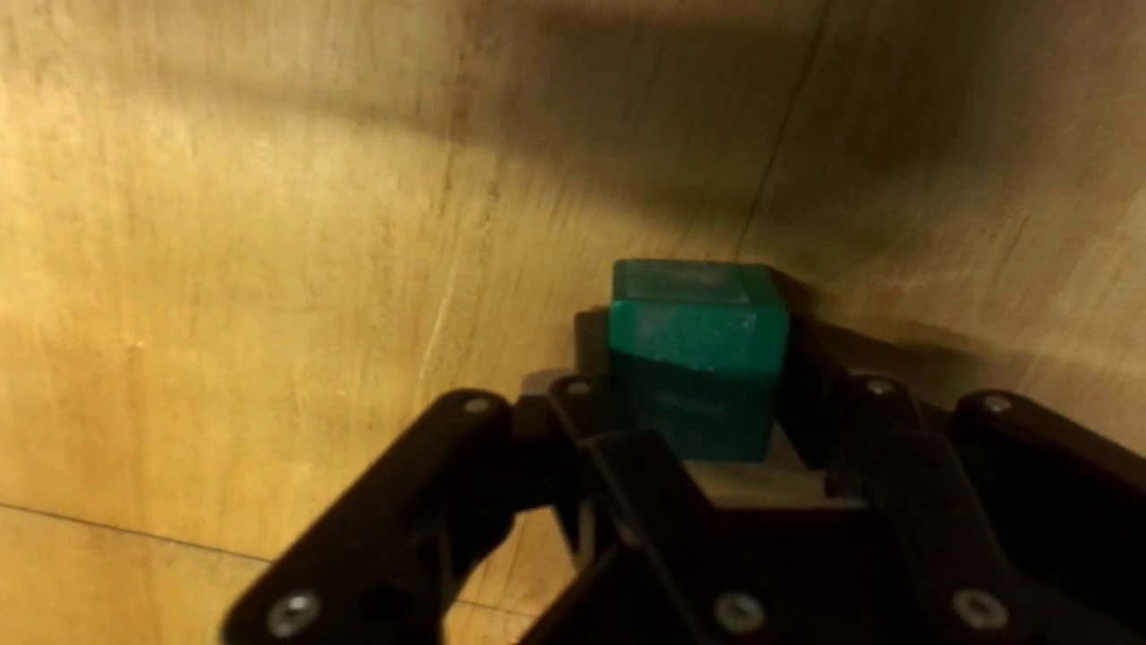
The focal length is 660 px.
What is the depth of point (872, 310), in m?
0.16
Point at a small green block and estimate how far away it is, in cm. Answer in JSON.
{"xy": [698, 359], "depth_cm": 14.1}
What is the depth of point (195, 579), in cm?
22.5
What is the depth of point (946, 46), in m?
0.14
